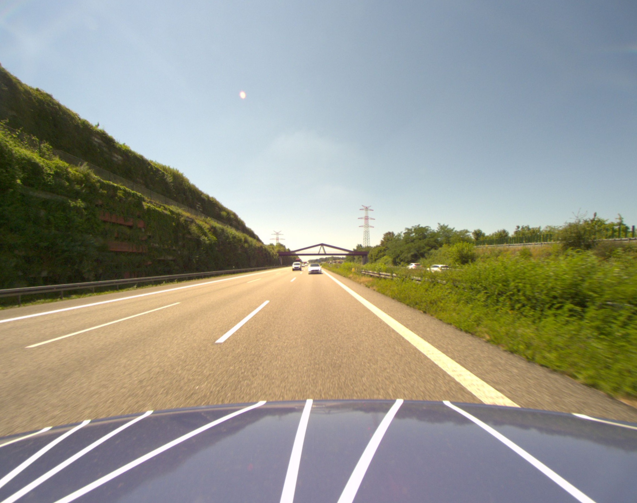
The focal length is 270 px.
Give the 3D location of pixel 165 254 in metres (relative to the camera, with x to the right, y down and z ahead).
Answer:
(-16.67, 0.40, 28.32)

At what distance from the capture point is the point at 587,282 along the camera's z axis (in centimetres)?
466

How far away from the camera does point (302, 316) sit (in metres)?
8.21

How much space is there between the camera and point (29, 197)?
1520cm

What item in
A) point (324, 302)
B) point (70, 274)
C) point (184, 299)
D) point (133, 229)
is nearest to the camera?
point (324, 302)

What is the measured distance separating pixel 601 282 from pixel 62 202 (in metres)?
25.8

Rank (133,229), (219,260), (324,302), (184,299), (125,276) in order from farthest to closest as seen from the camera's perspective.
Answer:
1. (219,260)
2. (133,229)
3. (125,276)
4. (184,299)
5. (324,302)

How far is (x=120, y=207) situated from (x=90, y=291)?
947 centimetres

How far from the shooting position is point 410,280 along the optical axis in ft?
40.5

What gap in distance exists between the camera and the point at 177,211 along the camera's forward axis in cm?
3384

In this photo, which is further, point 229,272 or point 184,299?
point 229,272

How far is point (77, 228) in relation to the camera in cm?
1790

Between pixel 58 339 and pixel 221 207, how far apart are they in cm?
6677

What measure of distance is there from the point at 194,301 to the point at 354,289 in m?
8.36

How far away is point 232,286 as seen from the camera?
20.2 meters

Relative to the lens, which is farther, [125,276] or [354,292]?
[125,276]

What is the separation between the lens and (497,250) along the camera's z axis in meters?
46.1

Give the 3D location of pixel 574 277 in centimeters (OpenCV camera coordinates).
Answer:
(471, 50, 506)

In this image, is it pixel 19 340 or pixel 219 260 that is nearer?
pixel 19 340

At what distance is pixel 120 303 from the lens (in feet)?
40.2

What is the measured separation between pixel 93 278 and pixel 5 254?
4809 mm

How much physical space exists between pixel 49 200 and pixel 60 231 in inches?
78.5

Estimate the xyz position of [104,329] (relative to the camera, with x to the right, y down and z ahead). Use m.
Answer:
(-5.87, 2.14, 6.95)
